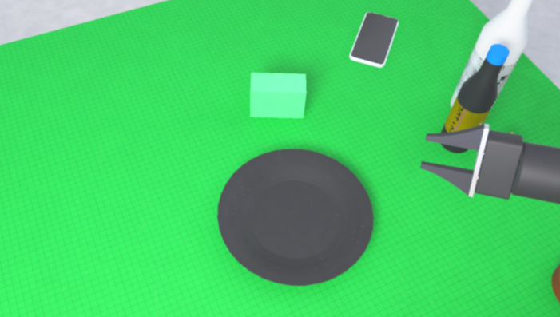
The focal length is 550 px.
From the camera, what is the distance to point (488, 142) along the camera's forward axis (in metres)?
0.69

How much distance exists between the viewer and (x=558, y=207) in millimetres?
969

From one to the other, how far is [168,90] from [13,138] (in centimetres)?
29.4

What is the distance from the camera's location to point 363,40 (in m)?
1.18

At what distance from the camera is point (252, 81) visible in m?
1.01

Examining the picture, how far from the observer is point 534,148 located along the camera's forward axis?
678mm

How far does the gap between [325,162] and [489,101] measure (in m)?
0.29

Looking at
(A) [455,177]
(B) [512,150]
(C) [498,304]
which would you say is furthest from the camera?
(C) [498,304]

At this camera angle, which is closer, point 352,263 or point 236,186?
point 352,263

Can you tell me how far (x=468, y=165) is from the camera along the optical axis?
39.86 inches

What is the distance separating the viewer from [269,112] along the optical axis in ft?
3.43

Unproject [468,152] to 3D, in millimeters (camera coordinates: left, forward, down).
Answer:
(-349, 1029, -10)

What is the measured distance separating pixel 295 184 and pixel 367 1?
20.79 inches

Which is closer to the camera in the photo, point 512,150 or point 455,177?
point 512,150

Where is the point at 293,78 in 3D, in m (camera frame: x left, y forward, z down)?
(-0.025, 1.020, -0.147)

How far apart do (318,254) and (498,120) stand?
465 mm

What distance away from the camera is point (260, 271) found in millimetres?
855
